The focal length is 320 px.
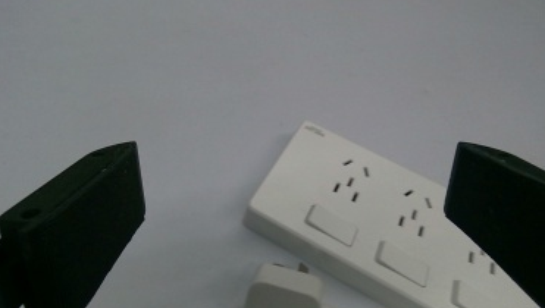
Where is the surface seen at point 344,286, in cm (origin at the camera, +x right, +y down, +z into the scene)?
(4.2, 7.8, 18.8)

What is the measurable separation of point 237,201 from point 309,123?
76 millimetres

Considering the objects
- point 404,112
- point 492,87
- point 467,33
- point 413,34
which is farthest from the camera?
point 467,33

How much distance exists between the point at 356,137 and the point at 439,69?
0.16 metres

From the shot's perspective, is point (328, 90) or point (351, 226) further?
point (328, 90)

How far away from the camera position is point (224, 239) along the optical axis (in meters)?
0.20

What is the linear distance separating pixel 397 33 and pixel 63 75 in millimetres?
350

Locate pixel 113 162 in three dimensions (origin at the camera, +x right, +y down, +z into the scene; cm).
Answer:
(-3.9, 0.2, 7.8)

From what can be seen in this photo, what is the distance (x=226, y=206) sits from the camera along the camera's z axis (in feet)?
0.69

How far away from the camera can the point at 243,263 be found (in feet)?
0.62

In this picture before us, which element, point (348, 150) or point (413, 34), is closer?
point (348, 150)

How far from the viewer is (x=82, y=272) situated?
2.61 inches

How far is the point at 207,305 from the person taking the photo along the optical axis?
17.1cm

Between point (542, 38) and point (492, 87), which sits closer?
point (492, 87)

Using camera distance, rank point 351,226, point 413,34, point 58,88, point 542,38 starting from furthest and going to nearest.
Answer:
1. point 542,38
2. point 413,34
3. point 58,88
4. point 351,226

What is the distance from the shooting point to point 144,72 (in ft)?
0.89

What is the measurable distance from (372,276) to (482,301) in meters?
0.06

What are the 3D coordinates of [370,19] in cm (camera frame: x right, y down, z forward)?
(12.1, -16.5, 38.6)

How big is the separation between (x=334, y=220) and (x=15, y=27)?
32.2cm

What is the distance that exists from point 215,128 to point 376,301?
161 millimetres

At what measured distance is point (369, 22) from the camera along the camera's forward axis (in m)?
0.38

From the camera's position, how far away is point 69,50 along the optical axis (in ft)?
0.90

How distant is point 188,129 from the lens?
0.24m
